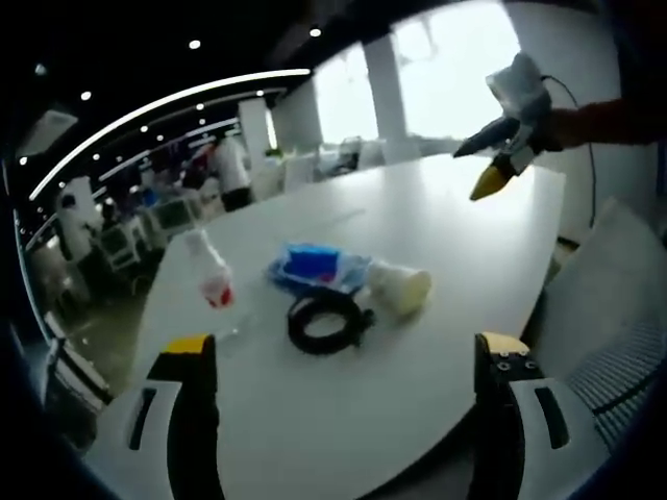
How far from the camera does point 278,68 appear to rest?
3437 mm

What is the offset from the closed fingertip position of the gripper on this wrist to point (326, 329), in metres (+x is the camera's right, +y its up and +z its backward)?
(-0.021, -0.072, -0.180)

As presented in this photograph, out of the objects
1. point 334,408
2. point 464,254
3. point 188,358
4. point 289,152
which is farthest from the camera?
point 289,152

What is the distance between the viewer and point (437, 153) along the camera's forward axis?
96.68 inches

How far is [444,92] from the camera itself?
196.8 cm

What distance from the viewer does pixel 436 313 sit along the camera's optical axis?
295mm

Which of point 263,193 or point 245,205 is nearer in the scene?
point 245,205

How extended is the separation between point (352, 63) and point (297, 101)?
2.08m

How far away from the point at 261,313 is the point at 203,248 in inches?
6.10

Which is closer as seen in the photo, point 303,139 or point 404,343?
point 404,343

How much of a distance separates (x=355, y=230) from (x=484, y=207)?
16.65 inches

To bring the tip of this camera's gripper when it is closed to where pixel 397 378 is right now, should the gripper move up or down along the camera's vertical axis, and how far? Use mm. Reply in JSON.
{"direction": "down", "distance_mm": 103}

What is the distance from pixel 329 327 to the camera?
0.31 metres

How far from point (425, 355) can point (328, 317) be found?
0.15 meters

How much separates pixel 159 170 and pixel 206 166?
848 millimetres

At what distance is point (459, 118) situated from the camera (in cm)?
200.2

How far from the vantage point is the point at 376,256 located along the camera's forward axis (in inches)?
18.15

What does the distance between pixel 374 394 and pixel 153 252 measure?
3.26m

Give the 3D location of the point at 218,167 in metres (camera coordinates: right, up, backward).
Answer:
(-1.510, 0.943, -2.267)

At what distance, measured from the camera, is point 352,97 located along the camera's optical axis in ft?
10.55

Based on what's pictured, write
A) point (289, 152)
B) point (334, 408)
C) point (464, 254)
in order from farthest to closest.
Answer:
point (289, 152)
point (464, 254)
point (334, 408)

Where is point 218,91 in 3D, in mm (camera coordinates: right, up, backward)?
(-2772, 3420, -3460)

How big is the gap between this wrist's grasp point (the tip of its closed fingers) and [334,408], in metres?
0.15

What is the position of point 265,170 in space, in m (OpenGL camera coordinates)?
(-1.144, 1.099, -2.997)

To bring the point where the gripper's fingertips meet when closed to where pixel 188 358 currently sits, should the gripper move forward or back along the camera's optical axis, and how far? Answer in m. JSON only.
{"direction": "back", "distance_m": 0.054}

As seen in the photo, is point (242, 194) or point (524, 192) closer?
point (524, 192)

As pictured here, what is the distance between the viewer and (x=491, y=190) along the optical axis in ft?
0.64
